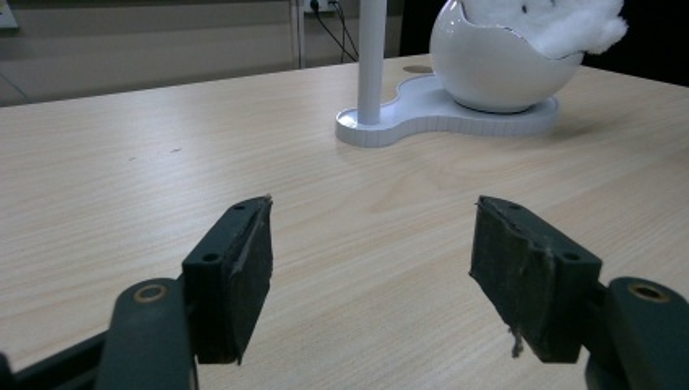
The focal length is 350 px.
- Give the depth of pixel 220,57 relative to the camera. (Unit: centimeters)
- 139.3 cm
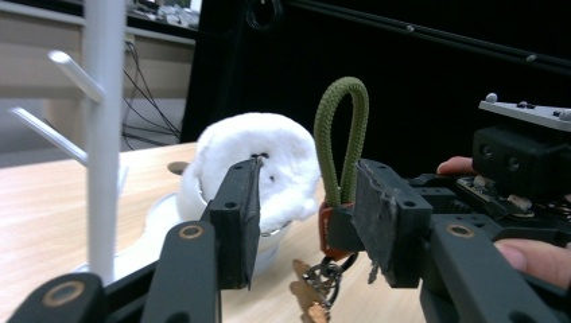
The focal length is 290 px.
- Give the depth of pixel 94,41 relative to the camera. (Unit: centimeters)
- 16.4 cm
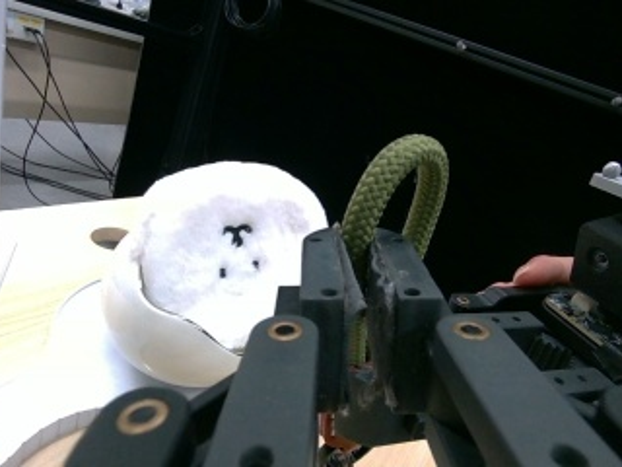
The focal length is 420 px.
- Give the depth of pixel 57,378 relative to the camera. (Unit: centimeters)
- 27.4 cm
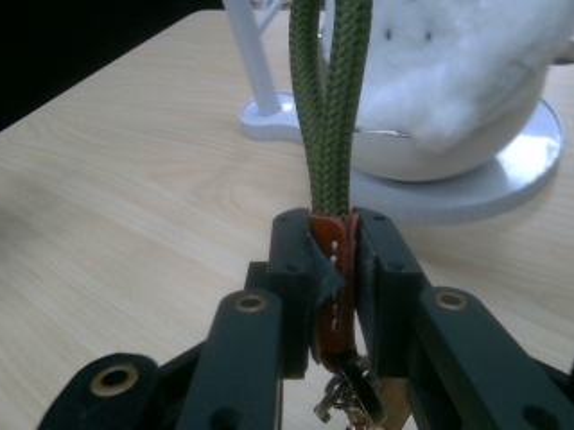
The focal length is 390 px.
- Give the depth of pixel 257,194 relative to the camera. (Unit: centimeters)
- 29.4 cm
